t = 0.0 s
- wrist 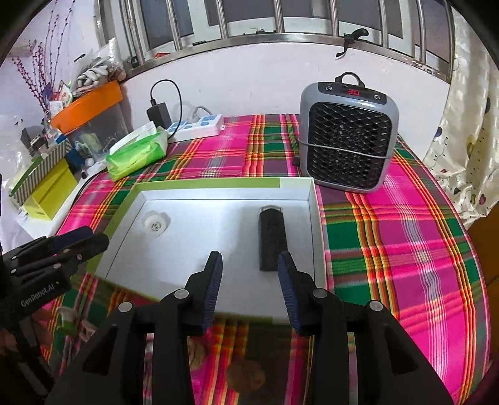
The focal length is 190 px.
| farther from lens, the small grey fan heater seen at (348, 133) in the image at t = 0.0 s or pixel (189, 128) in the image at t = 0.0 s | pixel (189, 128) in the image at t = 0.0 s |
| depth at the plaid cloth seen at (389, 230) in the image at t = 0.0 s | 18 centimeters |
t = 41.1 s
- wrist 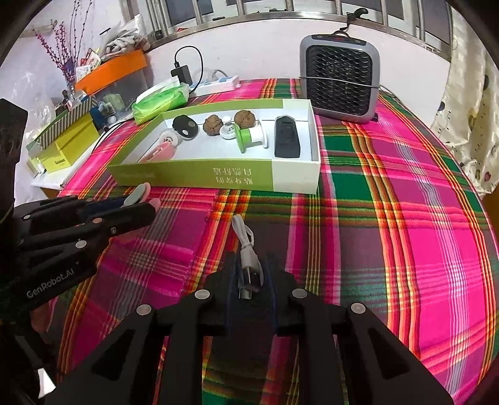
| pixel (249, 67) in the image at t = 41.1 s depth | 47 centimeters |
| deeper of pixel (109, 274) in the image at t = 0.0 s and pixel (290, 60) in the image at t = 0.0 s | pixel (290, 60) in the image at t = 0.0 s |
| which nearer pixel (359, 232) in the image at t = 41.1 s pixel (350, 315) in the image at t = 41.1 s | pixel (350, 315) in the image at t = 41.1 s |
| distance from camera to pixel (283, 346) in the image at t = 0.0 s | 12 centimeters |
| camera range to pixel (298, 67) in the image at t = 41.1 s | 43 centimeters |
